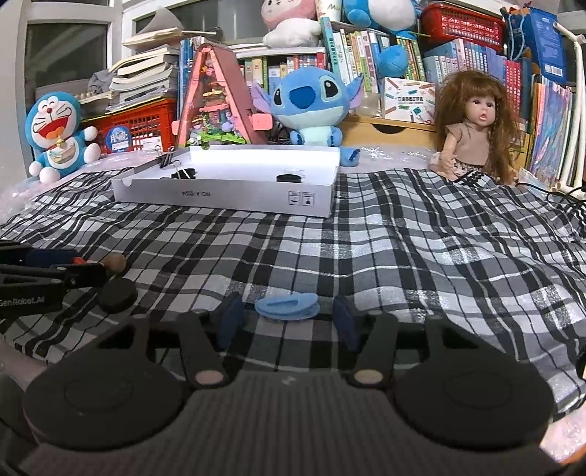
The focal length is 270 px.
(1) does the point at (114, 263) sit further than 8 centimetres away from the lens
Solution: yes
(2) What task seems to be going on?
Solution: Grasping a small round blue object
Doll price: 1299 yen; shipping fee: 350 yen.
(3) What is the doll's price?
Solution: The doll's price is 1299 yen.
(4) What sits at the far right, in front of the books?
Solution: It is a doll with long brown hair.
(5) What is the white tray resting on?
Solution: A black and white plaid cloth
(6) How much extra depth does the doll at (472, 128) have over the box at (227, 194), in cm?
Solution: ~11.6 centimetres
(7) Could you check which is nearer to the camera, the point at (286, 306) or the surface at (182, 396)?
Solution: the surface at (182, 396)
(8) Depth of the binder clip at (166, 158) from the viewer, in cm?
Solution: ~43.6 centimetres
